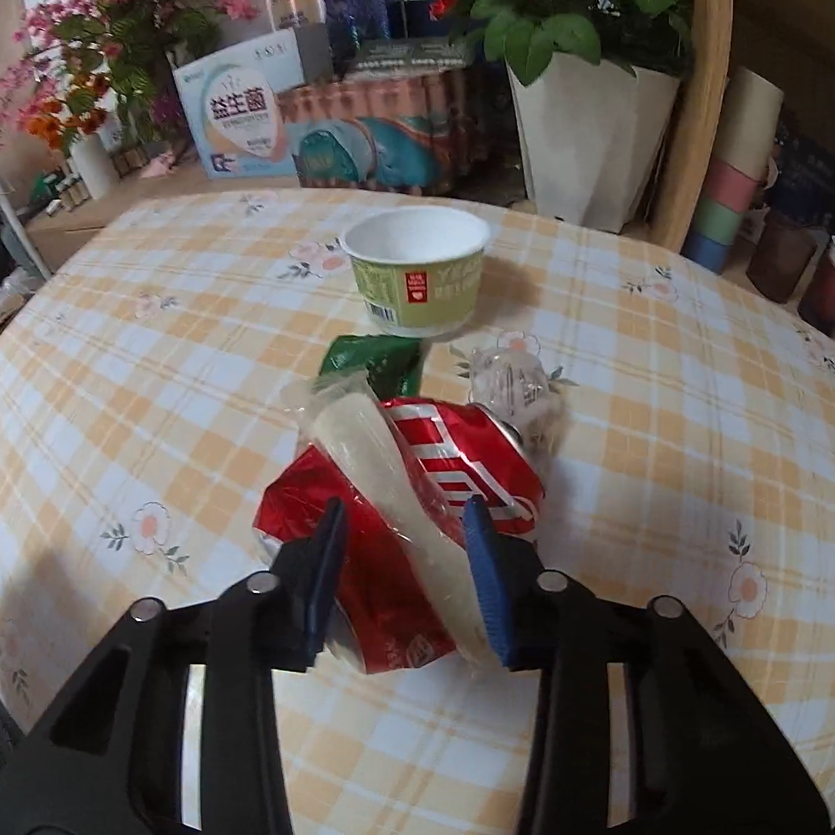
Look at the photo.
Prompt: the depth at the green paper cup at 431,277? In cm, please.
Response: 19.2 centimetres

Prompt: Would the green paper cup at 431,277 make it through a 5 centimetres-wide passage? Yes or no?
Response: no

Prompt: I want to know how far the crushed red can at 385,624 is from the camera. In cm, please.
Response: 11.2 centimetres

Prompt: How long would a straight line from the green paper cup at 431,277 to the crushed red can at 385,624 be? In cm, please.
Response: 15.8 centimetres

